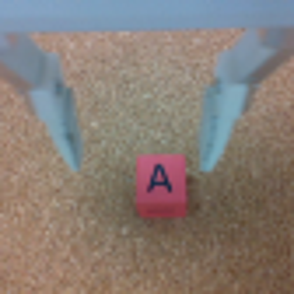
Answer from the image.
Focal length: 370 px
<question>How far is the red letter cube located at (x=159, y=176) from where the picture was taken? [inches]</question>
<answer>10.1</answer>
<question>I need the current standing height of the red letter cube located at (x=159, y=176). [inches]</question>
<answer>1.3</answer>
